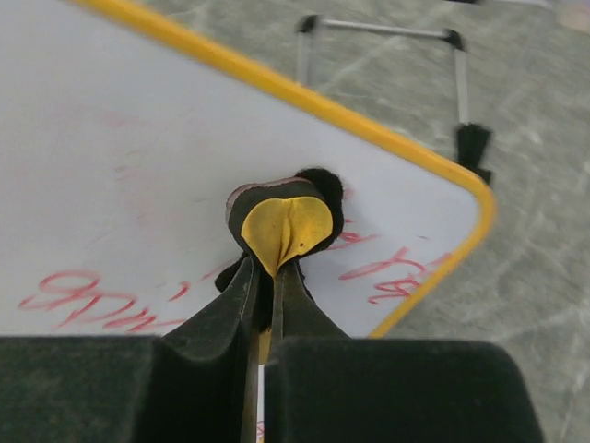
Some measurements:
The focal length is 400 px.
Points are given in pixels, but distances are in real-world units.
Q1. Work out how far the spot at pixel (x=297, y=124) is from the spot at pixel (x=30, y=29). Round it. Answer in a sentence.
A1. Taking depth into account, the spot at pixel (x=297, y=124) and the spot at pixel (x=30, y=29) are 8 centimeters apart.

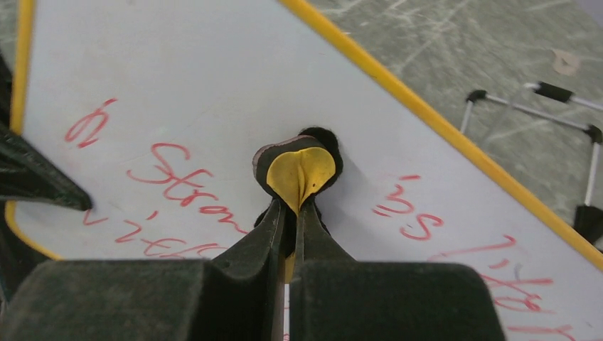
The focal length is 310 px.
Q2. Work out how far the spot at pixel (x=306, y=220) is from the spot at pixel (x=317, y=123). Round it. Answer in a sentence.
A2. Taking depth into account, the spot at pixel (x=306, y=220) and the spot at pixel (x=317, y=123) are 5 centimeters apart.

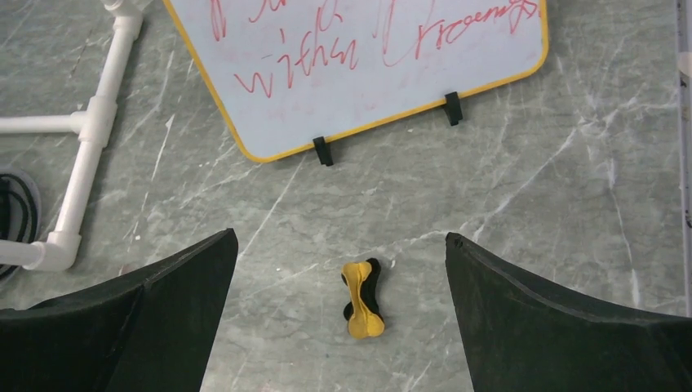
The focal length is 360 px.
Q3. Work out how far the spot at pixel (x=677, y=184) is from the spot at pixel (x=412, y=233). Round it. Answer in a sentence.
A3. Taking depth into account, the spot at pixel (x=677, y=184) and the spot at pixel (x=412, y=233) are 26 centimeters apart.

